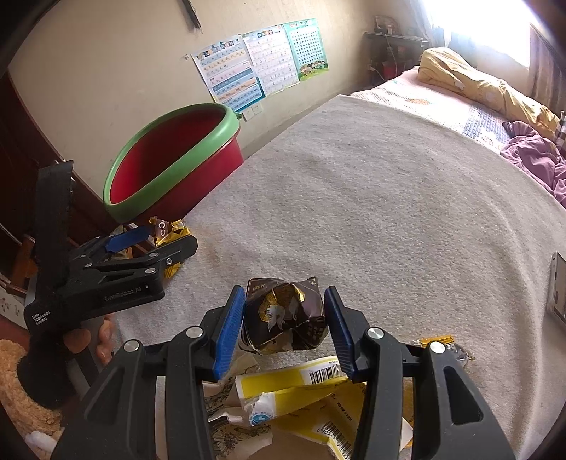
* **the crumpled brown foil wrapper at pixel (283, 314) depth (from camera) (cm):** 9.7
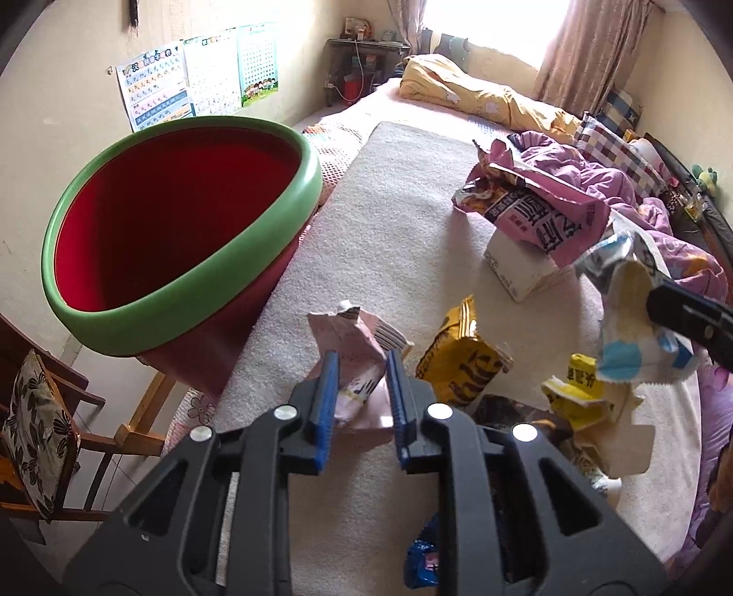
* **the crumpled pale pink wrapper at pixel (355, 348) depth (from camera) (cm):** 12.7
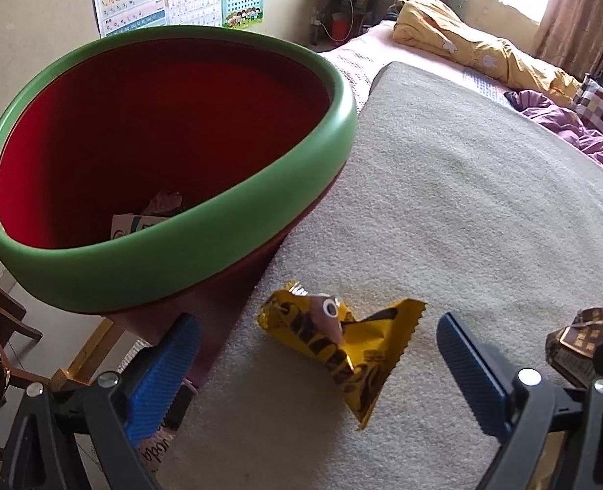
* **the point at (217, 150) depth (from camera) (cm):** 26.8
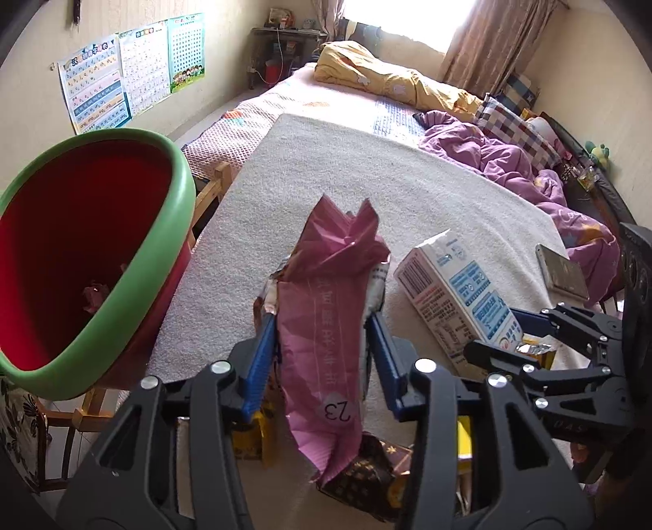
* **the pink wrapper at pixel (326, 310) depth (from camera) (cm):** 11.3
